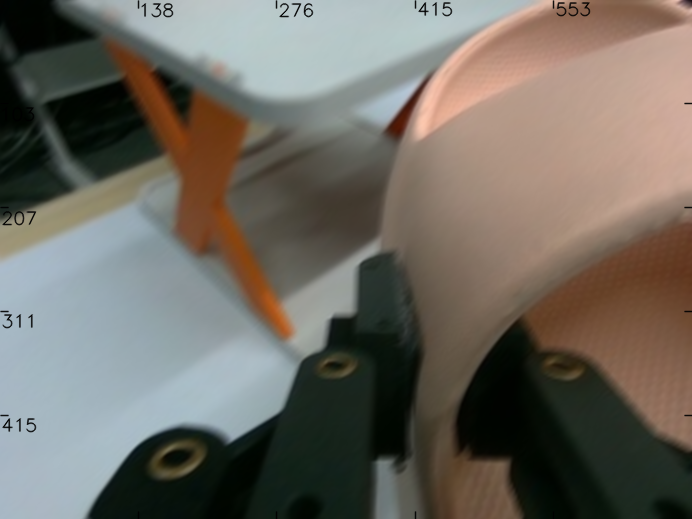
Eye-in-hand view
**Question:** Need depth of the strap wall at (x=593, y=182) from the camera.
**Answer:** 64 mm from the camera.

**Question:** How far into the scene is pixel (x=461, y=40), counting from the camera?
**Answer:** Estimated at 218 mm.

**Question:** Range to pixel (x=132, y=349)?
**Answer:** I'd estimate 312 mm.

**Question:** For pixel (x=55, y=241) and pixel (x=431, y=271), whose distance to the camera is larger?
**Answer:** That's pixel (x=55, y=241).

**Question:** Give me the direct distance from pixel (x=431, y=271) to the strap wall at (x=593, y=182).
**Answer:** 30 mm

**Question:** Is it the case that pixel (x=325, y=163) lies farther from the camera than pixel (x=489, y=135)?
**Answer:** Yes.

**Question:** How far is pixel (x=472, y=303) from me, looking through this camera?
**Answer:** Pixel (x=472, y=303) sits about 69 mm away.

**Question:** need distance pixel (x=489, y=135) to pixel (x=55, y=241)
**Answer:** roughly 407 mm

